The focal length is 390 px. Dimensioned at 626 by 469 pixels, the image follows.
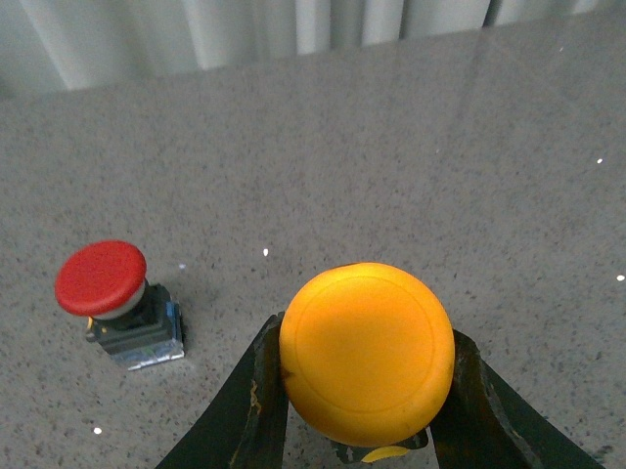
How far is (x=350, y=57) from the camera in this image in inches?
17.85

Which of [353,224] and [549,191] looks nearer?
[353,224]

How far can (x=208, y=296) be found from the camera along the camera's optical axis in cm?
24.2

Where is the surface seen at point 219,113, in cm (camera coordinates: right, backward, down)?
(-9.0, -37.7, -12.3)

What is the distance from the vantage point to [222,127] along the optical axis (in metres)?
0.362

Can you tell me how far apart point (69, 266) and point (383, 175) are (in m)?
0.231

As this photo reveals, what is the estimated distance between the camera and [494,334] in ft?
0.743

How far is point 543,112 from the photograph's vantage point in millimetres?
376

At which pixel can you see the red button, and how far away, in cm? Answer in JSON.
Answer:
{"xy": [101, 278], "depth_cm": 16.3}

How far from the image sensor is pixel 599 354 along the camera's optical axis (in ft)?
0.719

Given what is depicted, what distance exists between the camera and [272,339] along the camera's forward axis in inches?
3.27

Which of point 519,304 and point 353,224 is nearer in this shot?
point 519,304

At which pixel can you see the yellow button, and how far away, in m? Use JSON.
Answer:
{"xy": [367, 364], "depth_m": 0.079}

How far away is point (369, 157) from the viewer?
0.333 meters

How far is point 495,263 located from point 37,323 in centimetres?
29.0

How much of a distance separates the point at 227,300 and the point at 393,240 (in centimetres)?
12.0

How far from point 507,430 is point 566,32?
597 mm

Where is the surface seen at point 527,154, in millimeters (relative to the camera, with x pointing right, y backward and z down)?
(185, -334, -74)

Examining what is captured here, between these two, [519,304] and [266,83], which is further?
[266,83]
